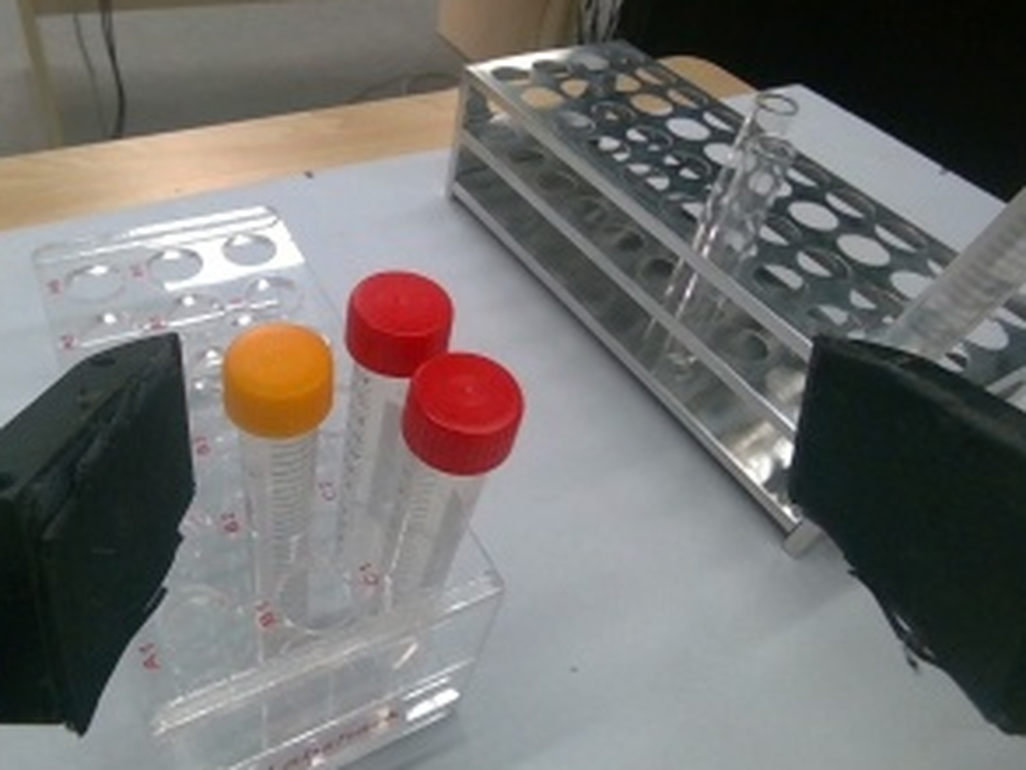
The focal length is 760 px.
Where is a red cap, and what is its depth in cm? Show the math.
Location: (460, 414)
Edges: (442, 470), (480, 357)
Apparent span = √((480 − 442)² + (470 − 357)²) = 119 px
Real span ≈ 2.2 cm
Depth = focal length × real span / apparent span = 760 × 2.2 / 119 = 14.1 cm
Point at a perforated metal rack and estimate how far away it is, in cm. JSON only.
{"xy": [597, 138], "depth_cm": 31.9}
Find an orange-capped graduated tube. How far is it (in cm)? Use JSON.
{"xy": [274, 362], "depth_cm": 14.1}
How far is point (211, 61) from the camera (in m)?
2.02
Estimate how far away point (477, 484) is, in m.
0.14
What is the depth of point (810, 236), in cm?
28.1
